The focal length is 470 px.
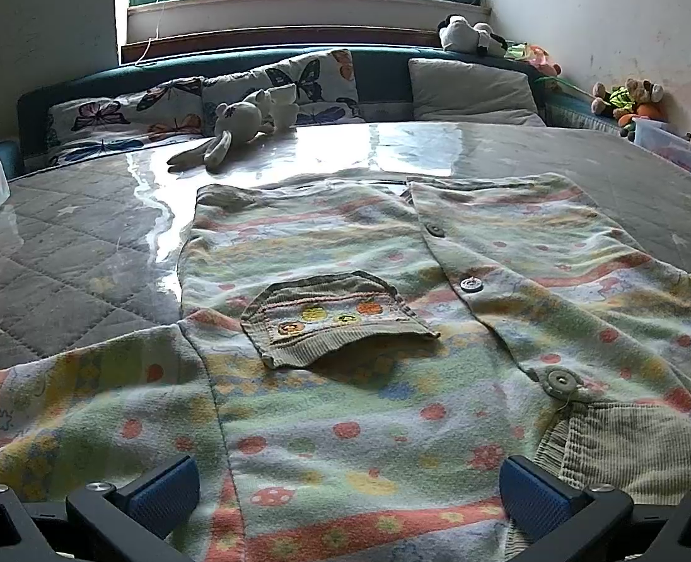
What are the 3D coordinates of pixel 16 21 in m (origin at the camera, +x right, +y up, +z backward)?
(-1.276, 1.087, -1.294)

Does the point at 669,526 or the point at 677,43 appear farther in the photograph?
the point at 677,43

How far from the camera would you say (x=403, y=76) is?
1856mm

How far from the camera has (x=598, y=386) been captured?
0.172 metres

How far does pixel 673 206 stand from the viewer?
44.1cm

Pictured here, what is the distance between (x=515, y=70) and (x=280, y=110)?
184.5 cm

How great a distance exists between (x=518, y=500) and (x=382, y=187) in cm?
30.7

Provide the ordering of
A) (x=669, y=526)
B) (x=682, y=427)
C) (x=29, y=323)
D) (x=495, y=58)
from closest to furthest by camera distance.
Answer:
(x=669, y=526) → (x=682, y=427) → (x=29, y=323) → (x=495, y=58)

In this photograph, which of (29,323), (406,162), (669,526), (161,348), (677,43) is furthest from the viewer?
(677,43)

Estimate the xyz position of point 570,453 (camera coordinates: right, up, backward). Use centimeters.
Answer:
(8.3, -6.1, -14.8)

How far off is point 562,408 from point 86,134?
5.656 feet

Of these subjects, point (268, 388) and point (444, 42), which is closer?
point (268, 388)

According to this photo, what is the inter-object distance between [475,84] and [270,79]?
34.08 inches

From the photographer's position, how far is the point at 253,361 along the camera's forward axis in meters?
0.196

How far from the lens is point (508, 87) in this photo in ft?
6.192

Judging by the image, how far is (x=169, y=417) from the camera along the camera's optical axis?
6.42 inches

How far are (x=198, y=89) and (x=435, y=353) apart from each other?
1.630m

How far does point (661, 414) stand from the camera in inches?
5.84

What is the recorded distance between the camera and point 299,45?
1883 mm

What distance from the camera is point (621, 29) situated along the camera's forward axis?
1676 mm

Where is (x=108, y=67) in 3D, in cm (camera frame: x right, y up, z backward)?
(-93.1, 88.7, -156.8)

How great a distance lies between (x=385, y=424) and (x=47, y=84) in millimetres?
1971

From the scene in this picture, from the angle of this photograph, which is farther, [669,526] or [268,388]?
[268,388]
